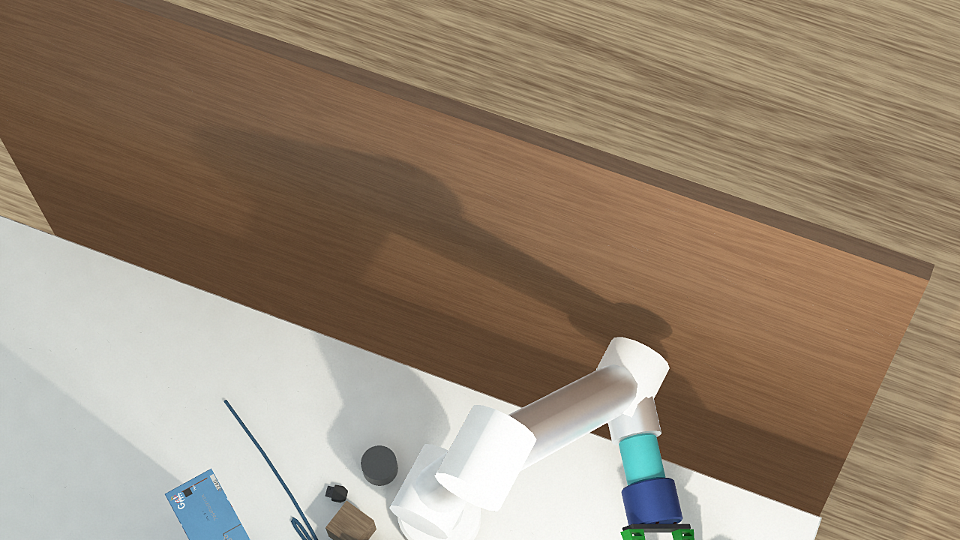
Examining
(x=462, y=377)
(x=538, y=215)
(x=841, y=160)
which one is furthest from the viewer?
(x=841, y=160)

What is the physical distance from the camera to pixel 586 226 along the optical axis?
237.2cm

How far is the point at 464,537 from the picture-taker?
8.249 feet

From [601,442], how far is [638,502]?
18.5cm

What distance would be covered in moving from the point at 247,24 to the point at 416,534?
1.415 meters

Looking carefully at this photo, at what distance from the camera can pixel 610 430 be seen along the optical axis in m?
2.471

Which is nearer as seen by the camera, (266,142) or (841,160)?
(266,142)

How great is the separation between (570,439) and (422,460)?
21.3cm

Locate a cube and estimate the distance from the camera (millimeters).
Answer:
[350,524], 2516 millimeters

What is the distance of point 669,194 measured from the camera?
7.238ft

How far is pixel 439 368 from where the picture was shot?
121.24 inches

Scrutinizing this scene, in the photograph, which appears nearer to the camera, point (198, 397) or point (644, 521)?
point (644, 521)

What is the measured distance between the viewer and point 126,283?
8.850 feet

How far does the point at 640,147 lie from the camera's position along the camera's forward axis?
11.590ft

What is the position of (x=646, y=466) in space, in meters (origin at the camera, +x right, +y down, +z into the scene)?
(0.201, 0.238, 2.437)

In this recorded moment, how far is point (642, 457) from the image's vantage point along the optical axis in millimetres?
2441

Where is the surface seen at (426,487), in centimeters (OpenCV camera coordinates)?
(-6.3, 25.6, 236.2)

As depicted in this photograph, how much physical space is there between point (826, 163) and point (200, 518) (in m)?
1.598
